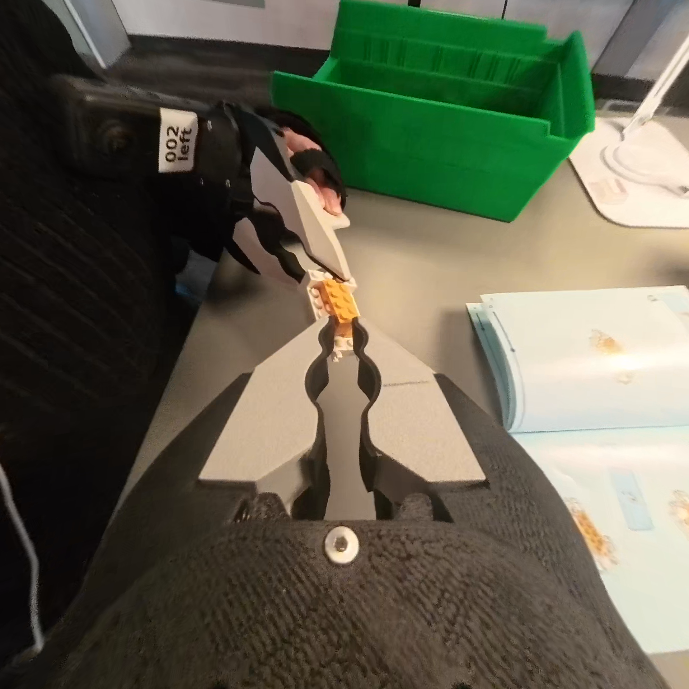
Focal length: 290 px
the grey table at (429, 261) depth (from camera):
30.1 centimetres
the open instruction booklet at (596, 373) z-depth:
20.7 centimetres
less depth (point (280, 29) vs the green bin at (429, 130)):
The green bin at (429, 130)
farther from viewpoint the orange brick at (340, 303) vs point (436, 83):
Point (436, 83)
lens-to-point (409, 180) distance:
31.7 centimetres
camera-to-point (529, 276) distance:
29.5 centimetres
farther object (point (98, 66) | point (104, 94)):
Point (98, 66)
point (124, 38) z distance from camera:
209.0 centimetres
